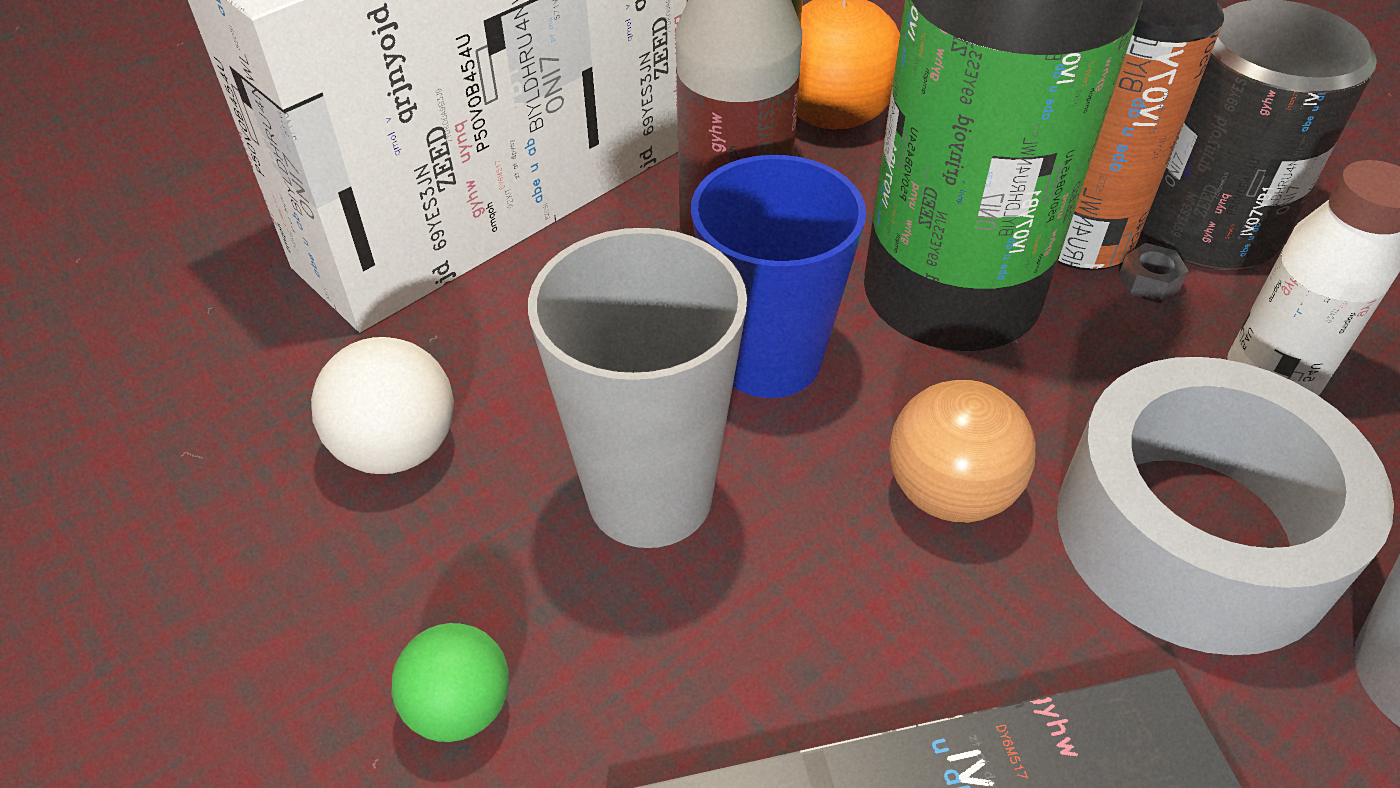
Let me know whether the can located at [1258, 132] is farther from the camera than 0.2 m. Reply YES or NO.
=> YES.
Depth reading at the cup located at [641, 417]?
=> 0.358 m.
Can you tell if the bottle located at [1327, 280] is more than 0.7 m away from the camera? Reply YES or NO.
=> NO.
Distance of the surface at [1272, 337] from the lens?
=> 0.465 m.
